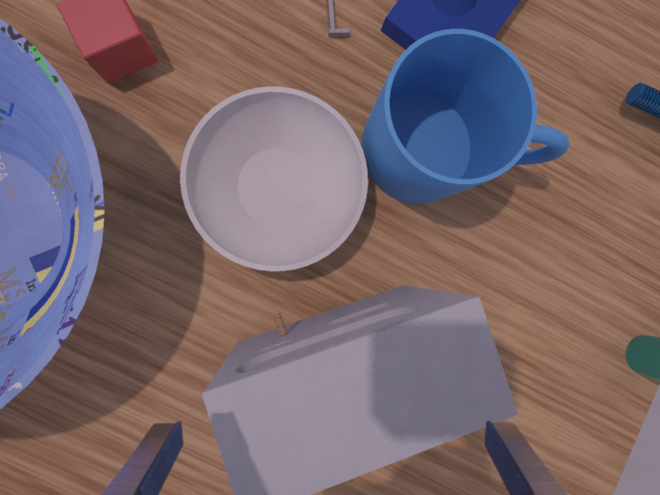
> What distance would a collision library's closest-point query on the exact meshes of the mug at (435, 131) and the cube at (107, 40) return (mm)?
147
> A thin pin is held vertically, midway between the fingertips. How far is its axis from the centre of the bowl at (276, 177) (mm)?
110
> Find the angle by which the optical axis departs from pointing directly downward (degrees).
6
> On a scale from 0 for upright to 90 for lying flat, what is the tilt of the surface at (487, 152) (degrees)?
1
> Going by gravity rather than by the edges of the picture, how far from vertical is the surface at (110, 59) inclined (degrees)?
0
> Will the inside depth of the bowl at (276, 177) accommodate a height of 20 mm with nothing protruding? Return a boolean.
True
